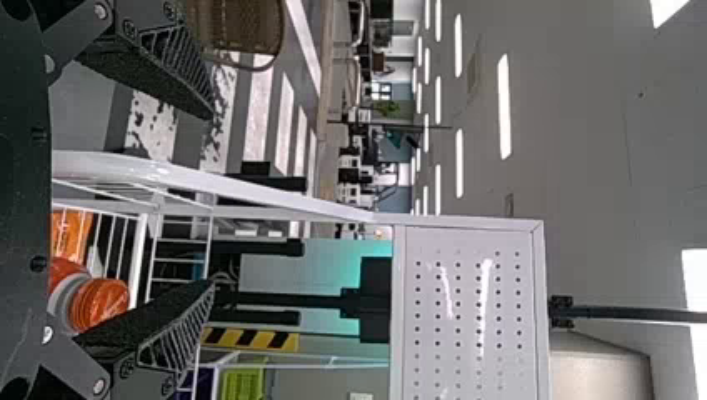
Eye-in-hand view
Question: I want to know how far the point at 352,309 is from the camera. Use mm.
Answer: 1339 mm

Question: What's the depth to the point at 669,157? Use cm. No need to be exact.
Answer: 190 cm

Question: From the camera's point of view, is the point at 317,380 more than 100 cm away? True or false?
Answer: true

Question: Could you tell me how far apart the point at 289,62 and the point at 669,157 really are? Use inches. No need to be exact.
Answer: 163 in

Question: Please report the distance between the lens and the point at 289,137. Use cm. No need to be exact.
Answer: 486 cm

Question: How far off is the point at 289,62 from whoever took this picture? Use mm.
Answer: 4770 mm

